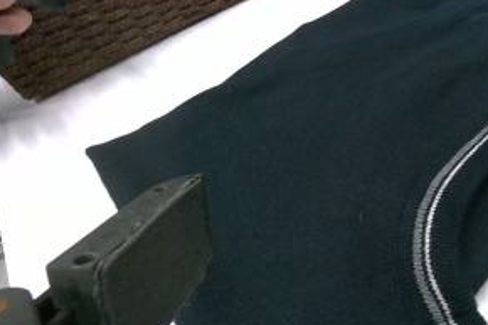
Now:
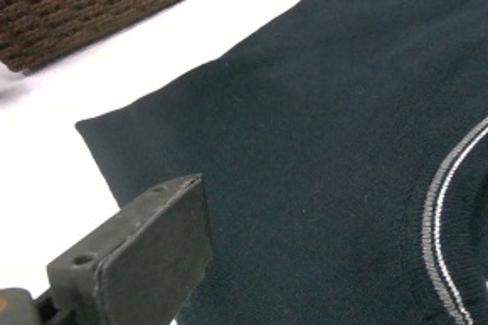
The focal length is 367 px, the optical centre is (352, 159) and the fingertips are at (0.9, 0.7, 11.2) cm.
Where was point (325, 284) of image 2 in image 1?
[321, 300]
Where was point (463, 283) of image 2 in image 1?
[451, 296]
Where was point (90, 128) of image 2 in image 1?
[99, 154]
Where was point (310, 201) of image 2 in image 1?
[308, 220]
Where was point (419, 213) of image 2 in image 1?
[410, 230]
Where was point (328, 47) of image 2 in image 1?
[325, 72]
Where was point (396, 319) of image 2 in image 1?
out of view
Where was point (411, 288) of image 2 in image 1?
[402, 302]
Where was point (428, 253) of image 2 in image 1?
[418, 268]
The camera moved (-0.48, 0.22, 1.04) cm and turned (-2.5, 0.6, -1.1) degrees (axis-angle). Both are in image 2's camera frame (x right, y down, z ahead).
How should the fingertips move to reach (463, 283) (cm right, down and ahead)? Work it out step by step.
In image 1: (451, 296)
Lens distortion: small
With the camera's turn undone = (451, 296) rotated by (2.5, -0.6, 1.1) degrees = (443, 279)
Shift in x = 443 - 463 = -20 px
Pixels from centre = 443 - 352 = 91 px
Depth = (focal length * move right - pixels from centre * move ahead) / shift = (367 * (-0.48) - 91 * 1.04) / (-20) = (-176.16 - 94.64) / (-20) = -270.8 / (-20) = 13.5 cm
Right of the camera = (x - centre x) * depth / focal length = (463 - 352) * 13.5 / 367 = 4.1 cm
Down from the camera = (y - centre y) * depth / focal length = (283 - 159) * 13.5 / 367 = 4.6 cm
From the fingertips = (right, down, depth) - fingertips = (4.1, 4.6, 13.5) - (0.9, 0.7, 11.2) = (3.2, 3.9, 2.3) cm
Between the fingers? no
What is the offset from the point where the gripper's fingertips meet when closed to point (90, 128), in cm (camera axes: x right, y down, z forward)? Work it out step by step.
In image 1: (99, 154)
Lens distortion: small
With the camera's turn undone = (99, 154) rotated by (2.5, -0.6, 1.1) degrees = (93, 133)
Shift in y = 133 - 128 = 5 px, too small to triangulate
Estimated depth ≈ 25.2 cm
Right of the camera ≈ -18.2 cm
Down from the camera ≈ -2.1 cm
From the fingertips = (right, down, depth) - fingertips = (-18.2, -2.1, 25.2) - (0.9, 0.7, 11.2) = (-19.1, -2.8, 14.0) cm
Between the fingers? no
